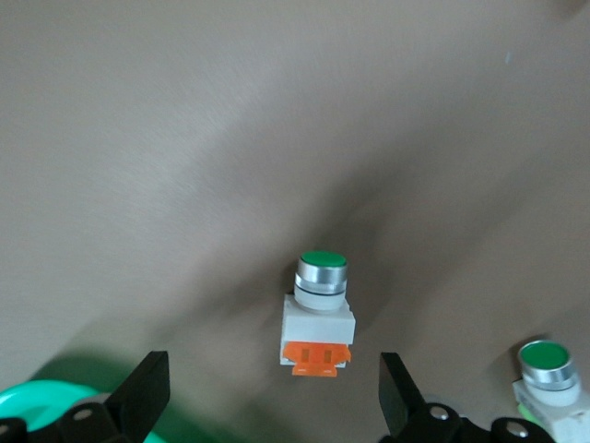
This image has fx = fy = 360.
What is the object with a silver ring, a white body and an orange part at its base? It looks like a push button switch.
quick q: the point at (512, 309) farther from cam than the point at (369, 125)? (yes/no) yes
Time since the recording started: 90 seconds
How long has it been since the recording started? 90 seconds
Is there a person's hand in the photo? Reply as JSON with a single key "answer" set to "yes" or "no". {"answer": "no"}
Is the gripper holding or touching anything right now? No, the black gripper fingers are open with nothing held between them.
